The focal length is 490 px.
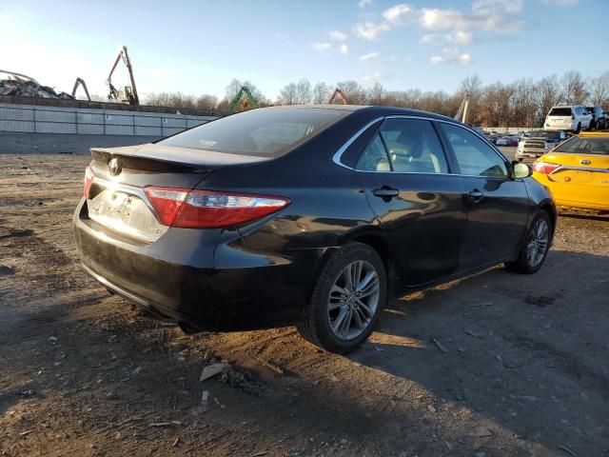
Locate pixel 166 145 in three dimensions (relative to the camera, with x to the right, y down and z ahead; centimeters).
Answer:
(-100, -60, 352)

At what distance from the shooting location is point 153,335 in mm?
3361

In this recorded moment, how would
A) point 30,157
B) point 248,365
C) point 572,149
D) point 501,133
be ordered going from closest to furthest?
point 248,365 → point 572,149 → point 30,157 → point 501,133

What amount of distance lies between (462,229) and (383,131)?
3.84ft

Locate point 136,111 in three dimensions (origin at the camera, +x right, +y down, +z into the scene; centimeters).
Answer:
(-1406, -976, 4062)

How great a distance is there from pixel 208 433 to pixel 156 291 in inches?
31.3

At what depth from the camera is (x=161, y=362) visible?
9.91 ft

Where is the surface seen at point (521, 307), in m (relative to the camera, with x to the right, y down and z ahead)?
(1.97, 0.71, 4.41)

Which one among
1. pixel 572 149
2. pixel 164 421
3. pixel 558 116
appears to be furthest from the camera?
pixel 558 116

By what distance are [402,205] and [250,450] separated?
1916 millimetres

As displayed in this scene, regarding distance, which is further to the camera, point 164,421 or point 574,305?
point 574,305

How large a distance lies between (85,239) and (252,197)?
4.28 ft

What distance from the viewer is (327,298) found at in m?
3.00

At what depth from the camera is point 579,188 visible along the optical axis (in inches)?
315

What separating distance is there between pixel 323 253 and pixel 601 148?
7446 mm

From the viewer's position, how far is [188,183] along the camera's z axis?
2.58 meters

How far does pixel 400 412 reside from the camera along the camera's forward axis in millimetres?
2691

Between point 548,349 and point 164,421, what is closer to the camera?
point 164,421

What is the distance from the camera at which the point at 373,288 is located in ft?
11.0

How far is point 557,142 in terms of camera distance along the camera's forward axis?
86.9 ft

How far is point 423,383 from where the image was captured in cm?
301

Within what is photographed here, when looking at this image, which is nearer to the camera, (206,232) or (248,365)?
(206,232)

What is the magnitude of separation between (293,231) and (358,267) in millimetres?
653
